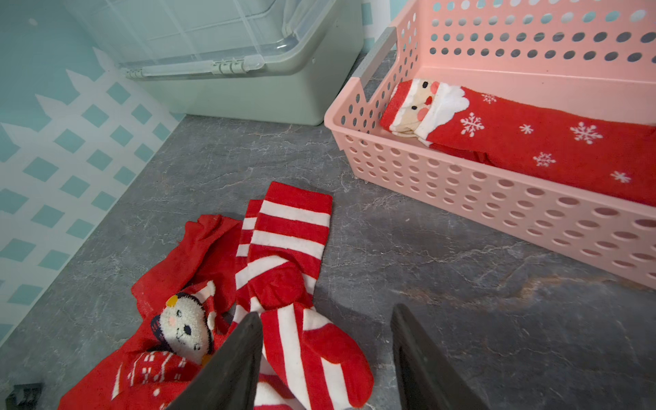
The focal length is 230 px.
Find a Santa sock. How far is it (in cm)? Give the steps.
Pixel: (317, 360)
Edges: (284, 383), (345, 333)
Apparent span = √((345 - 284)² + (383 - 333)²) = 79 px
Physical span ≈ 6.1 cm
Depth = focal length · physical span / apparent span = 230 · 6.1 / 79 = 17.8 cm
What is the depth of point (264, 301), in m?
0.21
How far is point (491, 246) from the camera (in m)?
0.20
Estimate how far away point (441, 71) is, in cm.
31.4
